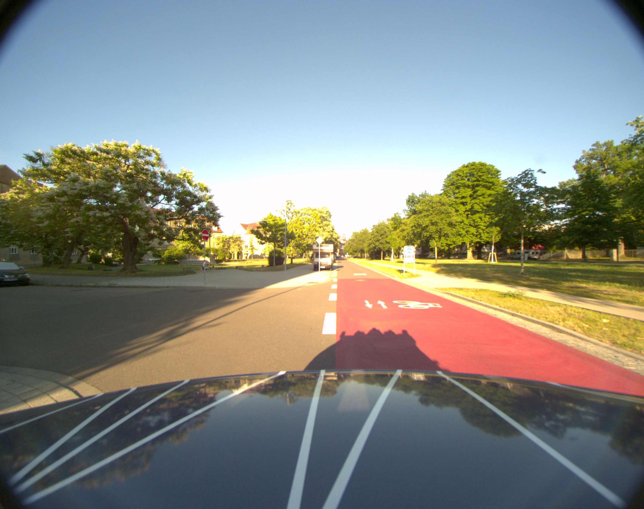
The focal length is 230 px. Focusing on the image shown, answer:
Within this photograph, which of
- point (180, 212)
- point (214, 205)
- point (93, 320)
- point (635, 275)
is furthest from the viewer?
point (214, 205)

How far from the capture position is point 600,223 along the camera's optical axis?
2857 centimetres

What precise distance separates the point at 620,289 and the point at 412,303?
7785 mm

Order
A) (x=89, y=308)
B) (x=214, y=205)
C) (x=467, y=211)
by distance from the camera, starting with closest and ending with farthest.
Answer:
(x=89, y=308), (x=214, y=205), (x=467, y=211)

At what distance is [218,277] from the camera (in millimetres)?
16097

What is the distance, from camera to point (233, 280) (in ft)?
48.0

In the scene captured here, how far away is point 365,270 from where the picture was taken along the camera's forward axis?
963 inches

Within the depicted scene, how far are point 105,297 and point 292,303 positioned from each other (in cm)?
793

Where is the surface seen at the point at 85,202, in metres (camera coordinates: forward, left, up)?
(13.79, 14.52, 3.30)

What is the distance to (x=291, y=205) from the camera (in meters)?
34.8

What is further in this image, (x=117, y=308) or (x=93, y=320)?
(x=117, y=308)

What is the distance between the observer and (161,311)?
265 inches

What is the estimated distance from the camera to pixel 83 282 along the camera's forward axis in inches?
554

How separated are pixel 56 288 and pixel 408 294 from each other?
18.6 meters

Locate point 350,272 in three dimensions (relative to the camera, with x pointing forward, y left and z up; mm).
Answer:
(21349, -2574, -1459)

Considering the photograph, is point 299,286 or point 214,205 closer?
point 299,286

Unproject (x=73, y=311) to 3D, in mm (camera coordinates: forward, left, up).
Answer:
(6806, 7509, -1640)

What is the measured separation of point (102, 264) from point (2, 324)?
5813 centimetres

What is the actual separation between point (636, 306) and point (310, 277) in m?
14.4

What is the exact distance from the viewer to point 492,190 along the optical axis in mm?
40412

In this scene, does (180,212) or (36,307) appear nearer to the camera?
(36,307)

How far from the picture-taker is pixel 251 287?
39.5ft

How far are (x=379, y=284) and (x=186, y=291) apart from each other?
32.1ft
